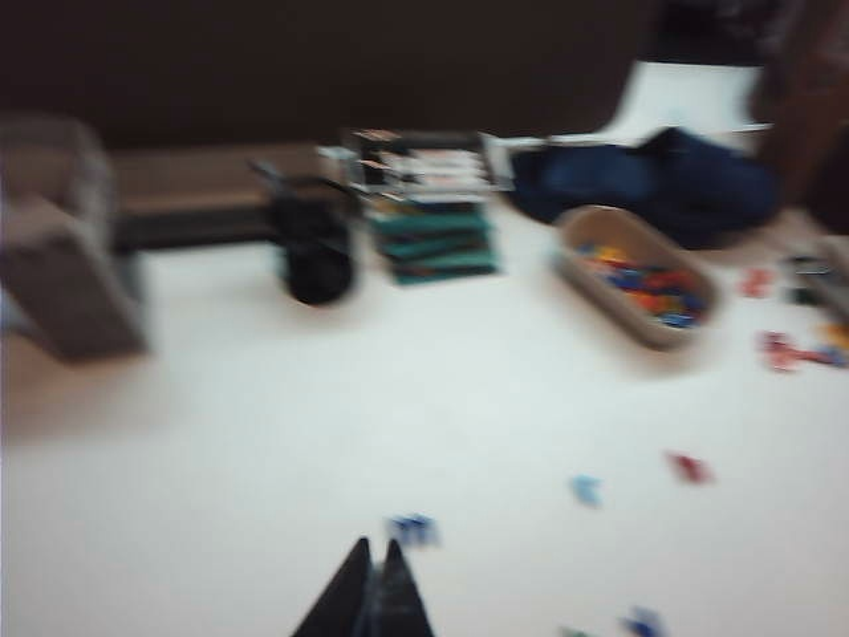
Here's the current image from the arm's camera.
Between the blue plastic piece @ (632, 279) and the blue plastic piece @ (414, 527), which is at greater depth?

blue plastic piece @ (632, 279)

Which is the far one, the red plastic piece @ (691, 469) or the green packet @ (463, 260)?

green packet

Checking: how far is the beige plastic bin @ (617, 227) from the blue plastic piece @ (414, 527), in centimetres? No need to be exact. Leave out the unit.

42

